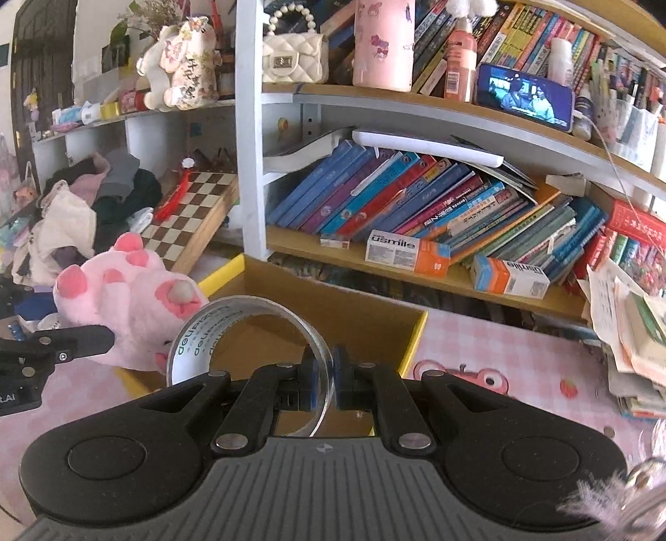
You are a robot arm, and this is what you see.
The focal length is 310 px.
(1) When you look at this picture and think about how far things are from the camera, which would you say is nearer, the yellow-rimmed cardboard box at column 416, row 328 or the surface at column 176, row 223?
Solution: The yellow-rimmed cardboard box at column 416, row 328.
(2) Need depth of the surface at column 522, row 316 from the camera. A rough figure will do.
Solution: About 566 mm.
